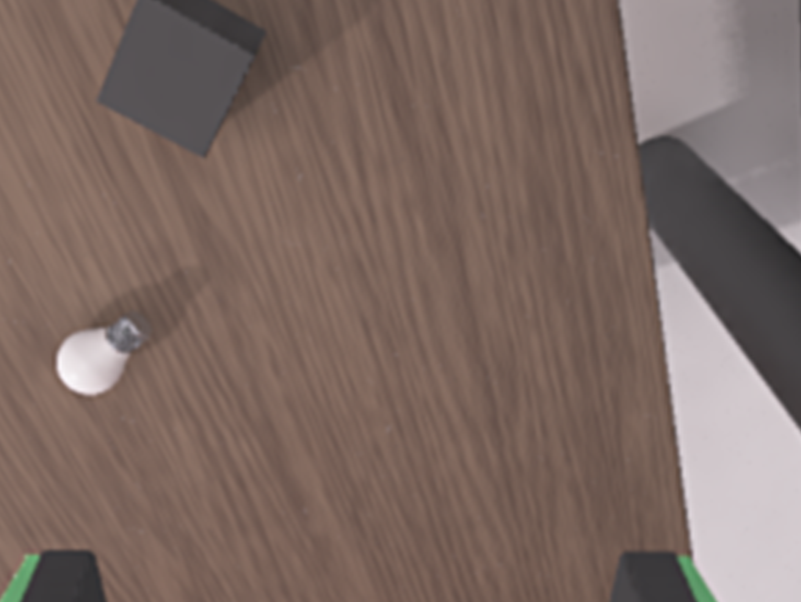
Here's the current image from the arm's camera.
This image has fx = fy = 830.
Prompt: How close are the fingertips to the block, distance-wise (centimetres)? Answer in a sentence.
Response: From the fingertips, the distance to the block comes to 26.7 cm.

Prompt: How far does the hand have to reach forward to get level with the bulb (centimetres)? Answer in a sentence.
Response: The approach-axis offset between the TCP and the bulb is 27.7 cm.

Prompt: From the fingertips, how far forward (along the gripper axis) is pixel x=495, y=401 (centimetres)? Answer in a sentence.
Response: Measured along the approach axis, the fingertips are short of pixel x=495, y=401 by 30.1 cm.

